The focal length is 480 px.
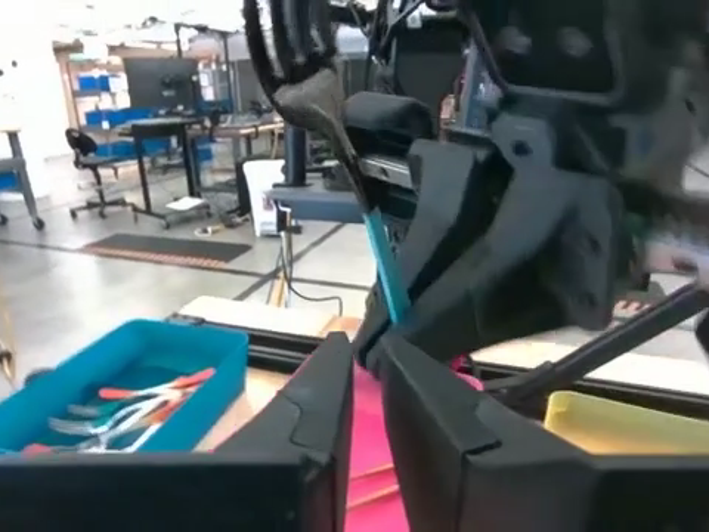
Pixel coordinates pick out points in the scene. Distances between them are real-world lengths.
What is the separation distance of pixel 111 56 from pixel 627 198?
20.283ft

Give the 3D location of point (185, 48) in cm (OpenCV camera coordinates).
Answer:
(-187.5, -241.4, 517.8)

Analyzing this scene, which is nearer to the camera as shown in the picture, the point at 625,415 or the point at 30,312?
the point at 625,415

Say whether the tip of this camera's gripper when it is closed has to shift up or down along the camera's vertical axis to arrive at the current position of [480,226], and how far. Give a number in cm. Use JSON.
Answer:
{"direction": "up", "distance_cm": 3.4}

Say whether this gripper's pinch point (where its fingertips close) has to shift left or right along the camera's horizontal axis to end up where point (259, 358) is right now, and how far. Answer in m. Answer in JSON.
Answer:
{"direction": "left", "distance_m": 0.132}

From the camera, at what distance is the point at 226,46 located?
522.9 cm

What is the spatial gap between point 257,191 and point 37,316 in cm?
184.3

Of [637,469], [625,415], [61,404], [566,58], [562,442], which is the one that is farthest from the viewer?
[61,404]

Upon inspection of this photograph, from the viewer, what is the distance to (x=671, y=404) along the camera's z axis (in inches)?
21.00

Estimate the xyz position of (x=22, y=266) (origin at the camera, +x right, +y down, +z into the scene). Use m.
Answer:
(-2.565, 0.005, 3.512)

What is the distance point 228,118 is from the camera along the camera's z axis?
510.4 cm

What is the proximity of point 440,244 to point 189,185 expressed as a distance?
509.0 centimetres

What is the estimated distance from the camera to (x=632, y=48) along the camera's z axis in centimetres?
13.3

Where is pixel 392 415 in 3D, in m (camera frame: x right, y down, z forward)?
(0.007, 0.030, 0.096)

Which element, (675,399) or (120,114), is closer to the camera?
(675,399)

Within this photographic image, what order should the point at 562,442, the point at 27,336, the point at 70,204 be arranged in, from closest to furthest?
the point at 562,442 → the point at 27,336 → the point at 70,204

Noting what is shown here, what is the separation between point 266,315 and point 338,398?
70.2 centimetres

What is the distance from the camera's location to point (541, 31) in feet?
0.468

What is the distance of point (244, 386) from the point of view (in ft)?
1.923

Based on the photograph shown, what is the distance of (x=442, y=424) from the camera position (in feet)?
0.227

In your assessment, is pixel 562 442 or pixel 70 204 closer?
pixel 562 442

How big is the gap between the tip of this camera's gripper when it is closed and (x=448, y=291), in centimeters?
4.4

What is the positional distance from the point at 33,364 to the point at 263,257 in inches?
68.23

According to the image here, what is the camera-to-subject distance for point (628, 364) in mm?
609

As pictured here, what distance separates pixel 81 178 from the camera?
17.397 ft

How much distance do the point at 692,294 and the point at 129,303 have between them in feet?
9.835

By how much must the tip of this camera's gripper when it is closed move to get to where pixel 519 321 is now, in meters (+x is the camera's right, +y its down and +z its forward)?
(0.049, -0.002, 0.046)
